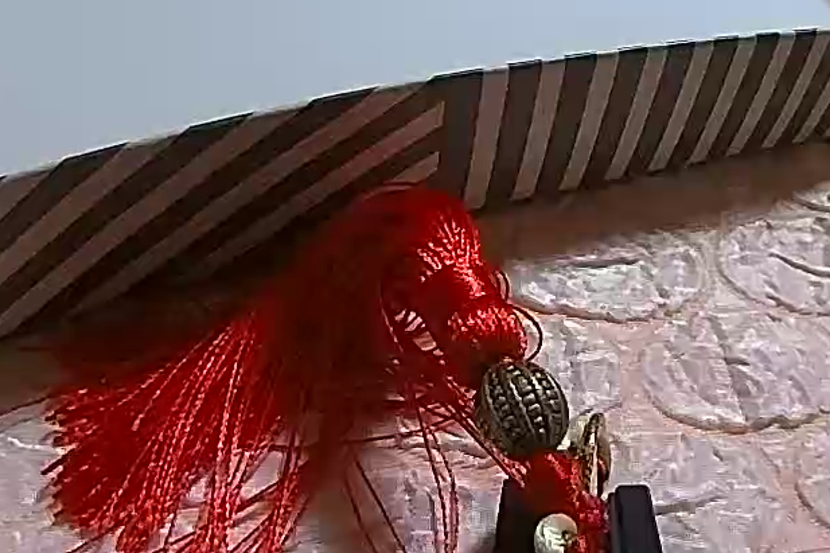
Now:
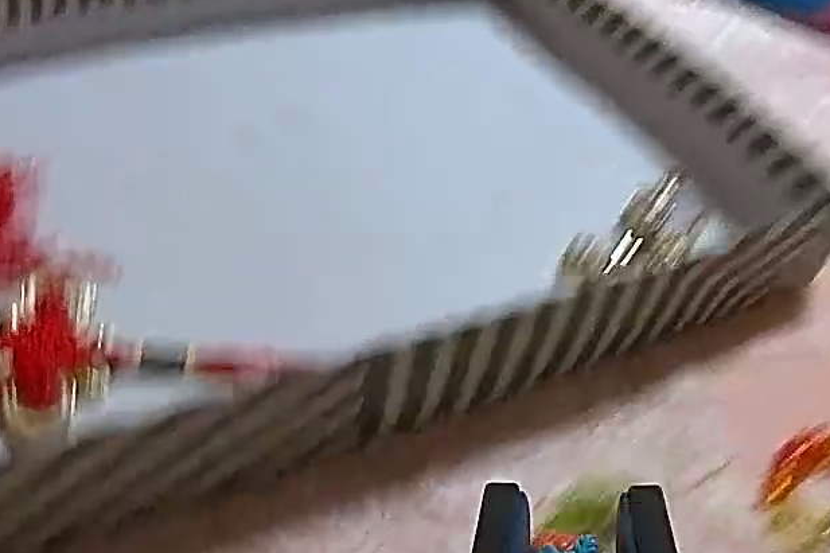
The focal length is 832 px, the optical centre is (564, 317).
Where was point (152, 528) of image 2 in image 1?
[167, 312]
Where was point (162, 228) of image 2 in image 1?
[229, 7]
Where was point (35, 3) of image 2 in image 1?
out of view
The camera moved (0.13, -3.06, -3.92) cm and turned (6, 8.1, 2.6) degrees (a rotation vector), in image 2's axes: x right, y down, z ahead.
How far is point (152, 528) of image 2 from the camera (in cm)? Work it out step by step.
Same point in image 1: (167, 312)
Lens distortion: too large to triangulate
Depth ≈ 16.8 cm
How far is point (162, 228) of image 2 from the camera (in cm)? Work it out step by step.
Same point in image 1: (229, 7)
Lens distortion: too large to triangulate
Depth ≈ 23.1 cm
